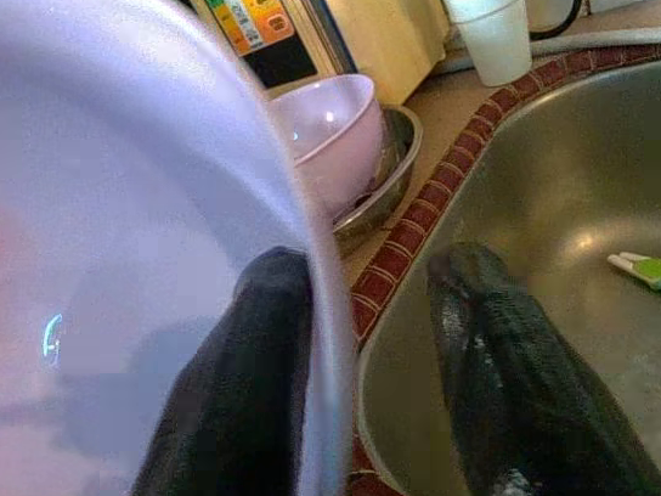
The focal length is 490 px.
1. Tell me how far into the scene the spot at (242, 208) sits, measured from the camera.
112 millimeters
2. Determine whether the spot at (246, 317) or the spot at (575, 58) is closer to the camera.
the spot at (246, 317)
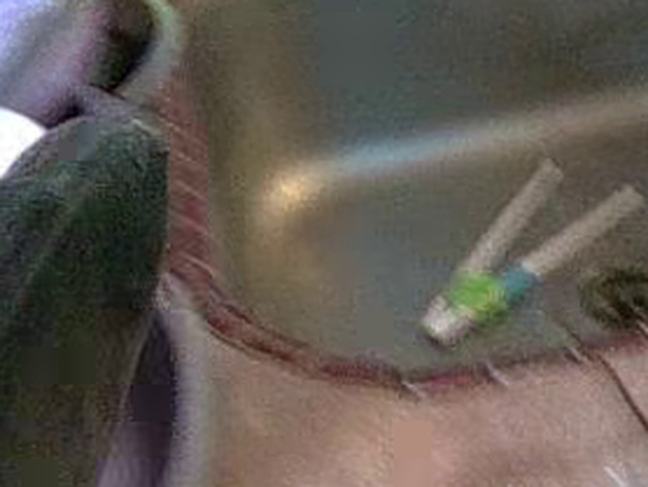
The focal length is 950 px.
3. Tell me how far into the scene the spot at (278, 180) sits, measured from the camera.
497 millimeters
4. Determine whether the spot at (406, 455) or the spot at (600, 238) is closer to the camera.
the spot at (406, 455)
